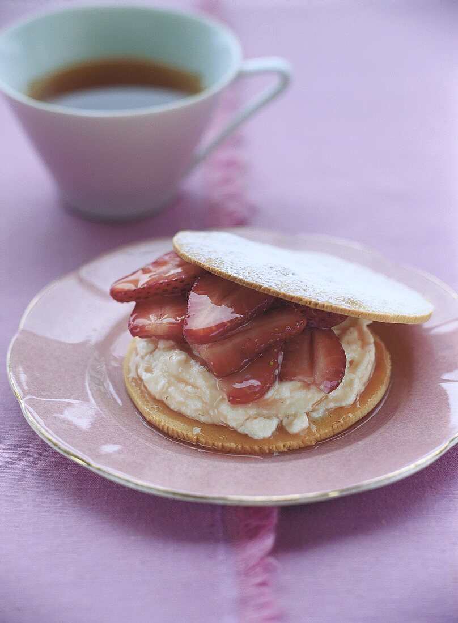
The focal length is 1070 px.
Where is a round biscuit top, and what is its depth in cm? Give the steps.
Location: (304, 278)
Edges: (173, 240), (431, 311)
Apparent size = √((431 - 173)² + (311 - 240)²) = 268 px
Real size ≈ 9.1 cm
Distance = focal length · real size / apparent size = 1070 · 9.1 / 268 = 36.3 cm
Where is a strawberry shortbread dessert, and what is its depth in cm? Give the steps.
Location: (257, 343)
Edges: (130, 346), (427, 318)
Apparent size = √((427 - 130)² + (346 - 318)²) = 298 px
Real size ≈ 10.1 cm
Distance = focal length · real size / apparent size = 1070 · 10.1 / 298 = 36.3 cm
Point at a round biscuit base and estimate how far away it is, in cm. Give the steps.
Location: (246, 442)
Edges: (149, 422), (377, 403)
Apparent size = √((377 - 149)² + (422 - 403)²) = 229 px
Real size ≈ 7.7 cm
Distance = focal length · real size / apparent size = 1070 · 7.7 / 229 = 36.0 cm
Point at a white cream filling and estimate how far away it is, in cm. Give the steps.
Location: (263, 411)
Edges: (132, 375), (366, 383)
Apparent size = √((366 - 132)² + (383 - 375)²) = 234 px
Real size ≈ 8.0 cm
Distance = focal length · real size / apparent size = 1070 · 8.0 / 234 = 36.6 cm
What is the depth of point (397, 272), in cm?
41.8
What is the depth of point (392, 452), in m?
0.33
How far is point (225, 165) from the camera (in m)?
0.52
